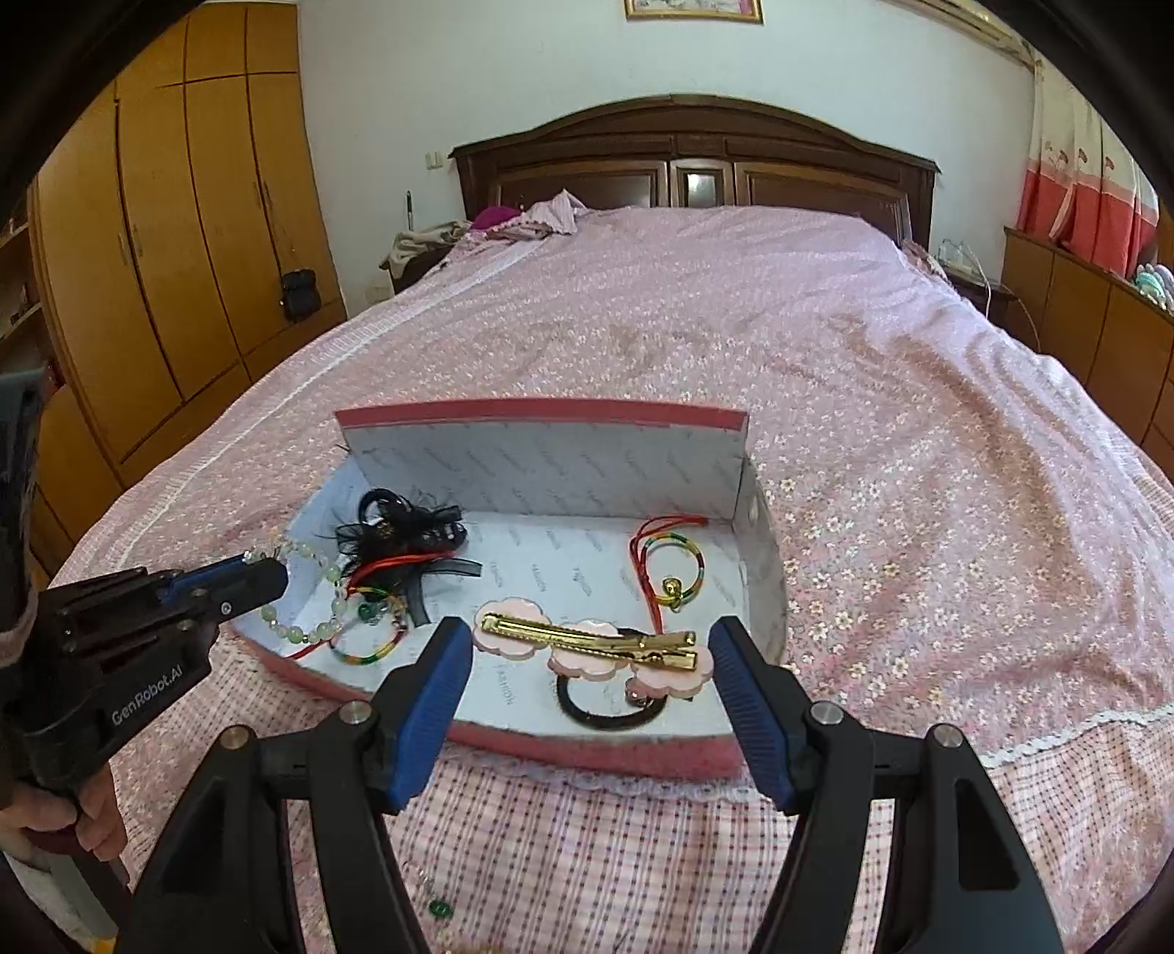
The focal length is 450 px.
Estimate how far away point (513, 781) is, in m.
0.171
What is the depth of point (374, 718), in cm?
7.1
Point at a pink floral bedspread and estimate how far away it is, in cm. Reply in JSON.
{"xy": [963, 604], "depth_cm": 19.2}
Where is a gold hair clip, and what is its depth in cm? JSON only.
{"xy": [666, 650], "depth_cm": 11.4}
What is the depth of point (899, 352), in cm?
45.2
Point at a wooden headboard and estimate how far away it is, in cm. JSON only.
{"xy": [654, 150], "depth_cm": 135.6}
